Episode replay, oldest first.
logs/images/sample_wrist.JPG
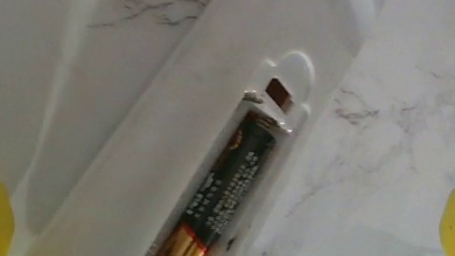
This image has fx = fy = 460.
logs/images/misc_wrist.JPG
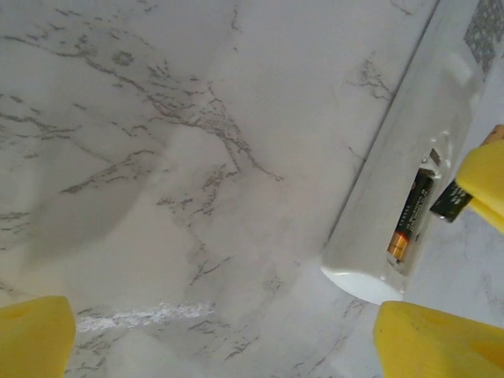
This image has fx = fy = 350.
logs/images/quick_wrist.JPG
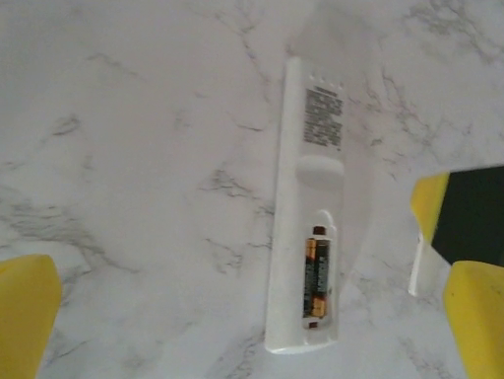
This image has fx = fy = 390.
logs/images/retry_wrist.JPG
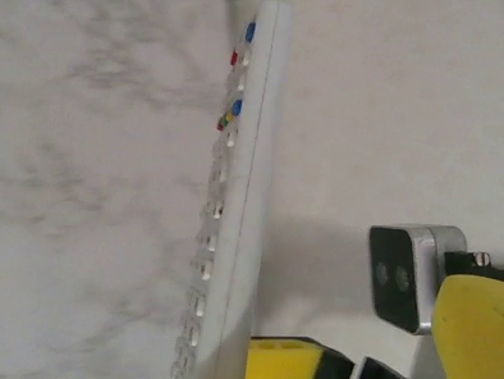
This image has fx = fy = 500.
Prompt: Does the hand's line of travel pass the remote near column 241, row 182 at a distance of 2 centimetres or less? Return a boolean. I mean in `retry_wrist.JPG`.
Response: False

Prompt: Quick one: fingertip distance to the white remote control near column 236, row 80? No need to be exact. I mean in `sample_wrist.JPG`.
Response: 3 centimetres from the fingertips.

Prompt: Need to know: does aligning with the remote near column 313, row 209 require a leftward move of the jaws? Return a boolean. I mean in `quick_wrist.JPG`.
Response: False

